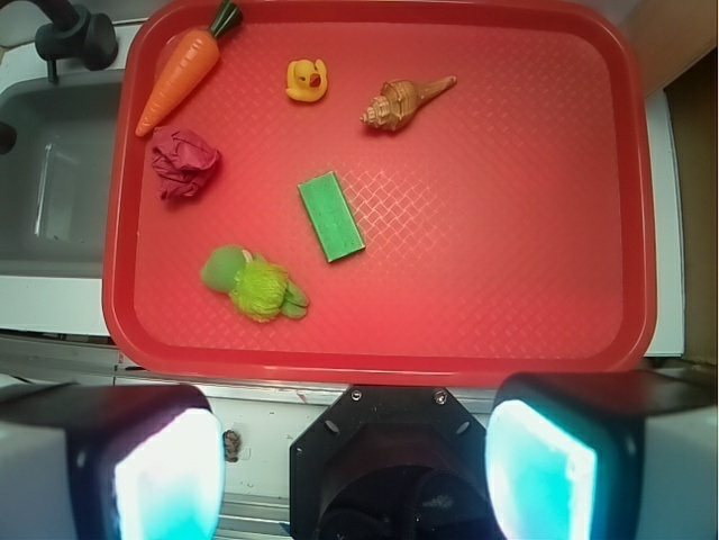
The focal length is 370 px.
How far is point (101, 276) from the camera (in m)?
0.301
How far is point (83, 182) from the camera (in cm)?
34.6
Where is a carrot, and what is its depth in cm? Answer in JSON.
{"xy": [180, 74], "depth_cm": 27.9}
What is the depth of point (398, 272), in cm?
28.1
